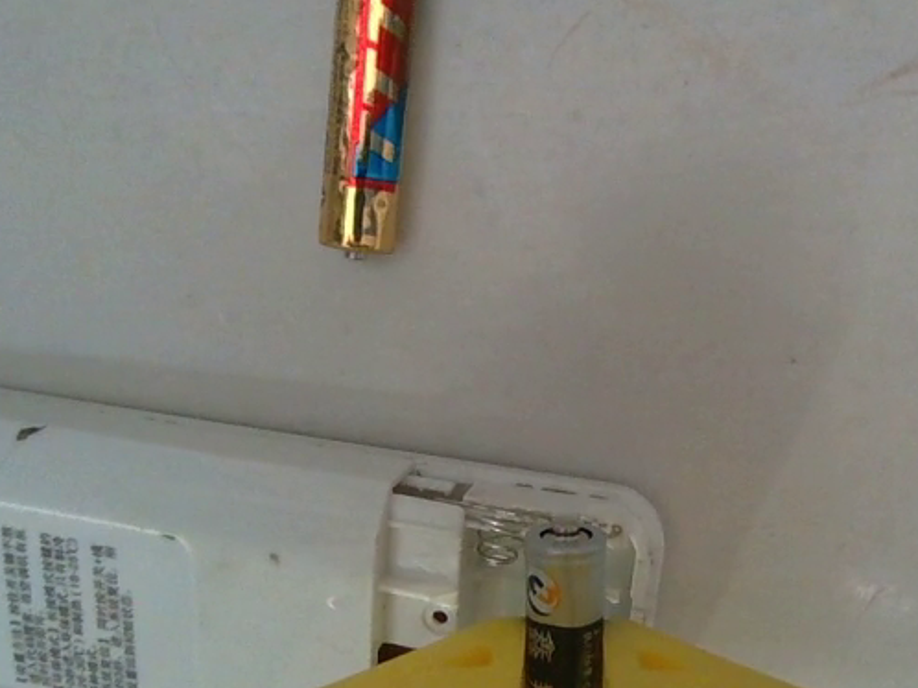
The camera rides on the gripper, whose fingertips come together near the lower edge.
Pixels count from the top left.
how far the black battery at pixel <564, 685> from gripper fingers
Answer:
Around 1.3 centimetres, I'd say.
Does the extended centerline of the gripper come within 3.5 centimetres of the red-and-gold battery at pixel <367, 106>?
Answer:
no
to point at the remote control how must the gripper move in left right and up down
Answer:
Move 5.2 centimetres to the left and 0.6 centimetres up to align with the remote control.
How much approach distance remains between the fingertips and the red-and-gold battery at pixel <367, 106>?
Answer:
Roughly 2.8 centimetres ahead of the tips.
